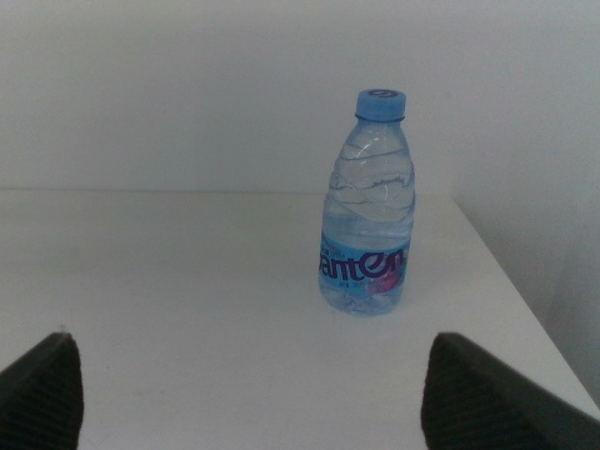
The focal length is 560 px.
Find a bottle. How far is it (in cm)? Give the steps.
Pixel: (369, 204)
Endpoints: (354, 314), (386, 89)
Size in the image = √((386 − 354)² + (314 − 89)²) = 227 px
Actual size ≈ 17.0 cm
Distance = focal length × actual size ÷ size in the image = 560 × 17.0 ÷ 227 = 41.9 cm
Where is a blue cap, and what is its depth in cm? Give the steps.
Pixel: (380, 101)
Endpoints: (356, 105), (404, 105)
Size in the image = 404 − 356 = 48 px
Actual size ≈ 3.1 cm
Distance = focal length × actual size ÷ size in the image = 560 × 3.1 ÷ 48 = 36.2 cm
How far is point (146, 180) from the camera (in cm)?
65.3
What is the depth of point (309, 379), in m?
0.386
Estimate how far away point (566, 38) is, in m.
0.550
